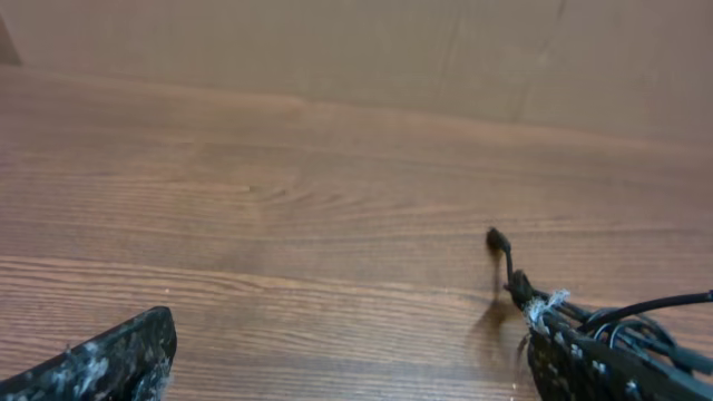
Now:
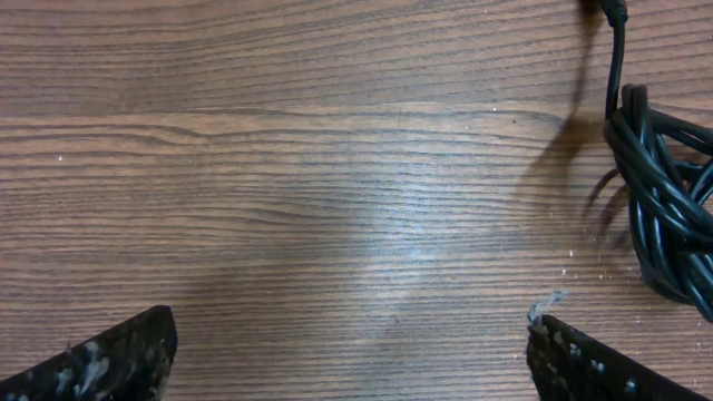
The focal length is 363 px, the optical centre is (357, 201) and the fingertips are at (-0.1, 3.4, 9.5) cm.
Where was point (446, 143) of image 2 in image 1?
[417, 307]
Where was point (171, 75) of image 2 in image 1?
[249, 255]
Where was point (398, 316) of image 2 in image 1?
out of view
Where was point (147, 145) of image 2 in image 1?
[225, 289]
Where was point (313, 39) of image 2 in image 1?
[336, 247]
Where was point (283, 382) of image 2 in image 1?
out of view
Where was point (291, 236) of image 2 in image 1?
[311, 354]
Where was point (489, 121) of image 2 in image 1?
[443, 298]
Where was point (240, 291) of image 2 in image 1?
[267, 389]
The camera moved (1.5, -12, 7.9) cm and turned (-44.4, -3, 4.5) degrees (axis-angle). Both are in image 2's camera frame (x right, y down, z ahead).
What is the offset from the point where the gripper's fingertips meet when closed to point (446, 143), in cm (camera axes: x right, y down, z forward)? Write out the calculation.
Match in image 1: (417, 307)
Lens distortion: small
Without the rotation = (417, 307) rotated by (44.4, 3, -4.5) degrees = (441, 0)
Disparity in y = 0 - 143 = -143 px
Pixels from centre = 0 - 201 = -201 px
Depth = (focal length × move down - pixels from centre × move ahead) / disparity = (363 × (-12) - (-201) × 7.9) / (-143) = (-4356 - (-1587.9)) / (-143) = -2768.1 / (-143) = 19.4 cm
Right of the camera = (x - centre x) × depth / focal length = (446 - 357) × 19.4 / 363 = 4.8 cm
Down from the camera = (y - centre y) × depth / focal length = (143 - 201) × 19.4 / 363 = -3.1 cm
Offset = (right, down, depth) - fingertips = (4.8, -3.1, 19.4) - (-0.1, 3.4, 9.5) = (4.9, -6.5, 9.9) cm
Would the fingertips close on that exact spot? no
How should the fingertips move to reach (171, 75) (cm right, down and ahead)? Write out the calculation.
Match in image 1: (249, 255)
Lens distortion: small
Without the rotation = (249, 255) rotated by (44.4, 3, -4.5) degrees = (243, -49)
Disparity in y = -49 - 75 = -124 px
Pixels from centre = -49 - 201 = -250 px
Depth = (focal length × move down - pixels from centre × move ahead) / disparity = (363 × (-12) - (-250) × 7.9) / (-124) = (-4356 - (-1975)) / (-124) = -2381 / (-124) = 19.2 cm
Right of the camera ≈ -10.0 cm
Down from the camera ≈ -6.7 cm
Offset = (right, down, depth) - fingertips = (-10.0, -6.7, 19.2) - (-0.1, 3.4, 9.5) = (-9.9, -10.1, 9.7) cm
Would the fingertips close on that exact spot? no
